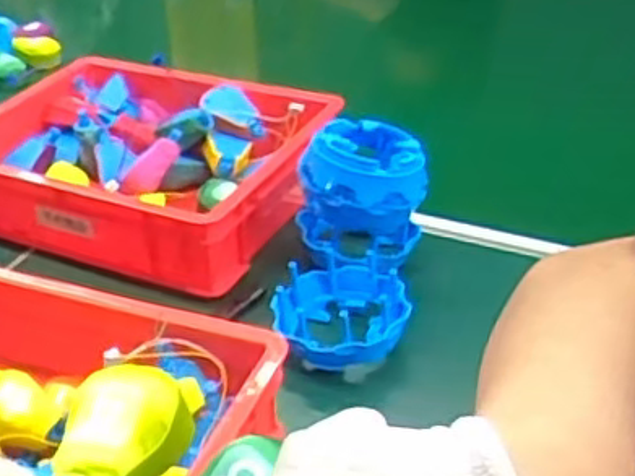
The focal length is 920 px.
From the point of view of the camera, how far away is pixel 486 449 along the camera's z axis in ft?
0.788

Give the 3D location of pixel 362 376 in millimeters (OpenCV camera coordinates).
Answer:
(35, 106, 714)

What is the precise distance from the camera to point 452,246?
0.866 metres

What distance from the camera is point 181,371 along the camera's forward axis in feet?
2.001

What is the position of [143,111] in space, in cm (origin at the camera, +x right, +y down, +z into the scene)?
(-19.0, -13.8, 98.5)

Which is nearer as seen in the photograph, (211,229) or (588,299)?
(588,299)

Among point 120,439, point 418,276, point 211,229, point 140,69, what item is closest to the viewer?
point 120,439

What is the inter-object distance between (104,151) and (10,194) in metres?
0.109

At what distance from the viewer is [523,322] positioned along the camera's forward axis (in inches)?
13.56

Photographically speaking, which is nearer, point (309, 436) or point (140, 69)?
point (309, 436)

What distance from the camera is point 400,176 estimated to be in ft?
2.480

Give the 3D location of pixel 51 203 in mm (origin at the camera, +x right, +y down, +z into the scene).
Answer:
(-240, -31, 808)

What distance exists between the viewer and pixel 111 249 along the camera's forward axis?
2.700ft

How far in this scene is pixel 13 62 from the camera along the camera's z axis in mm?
1245

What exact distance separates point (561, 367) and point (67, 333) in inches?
18.48

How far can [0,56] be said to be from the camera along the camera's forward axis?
1.241 meters

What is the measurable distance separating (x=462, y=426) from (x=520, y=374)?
5.1 cm

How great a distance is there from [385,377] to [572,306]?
0.380 metres

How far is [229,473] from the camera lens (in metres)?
0.319

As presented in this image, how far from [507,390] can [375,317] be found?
47.0 centimetres

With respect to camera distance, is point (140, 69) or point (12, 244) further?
point (140, 69)

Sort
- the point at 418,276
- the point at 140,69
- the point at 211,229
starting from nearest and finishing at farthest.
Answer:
the point at 211,229 < the point at 418,276 < the point at 140,69

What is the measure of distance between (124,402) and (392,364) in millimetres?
403
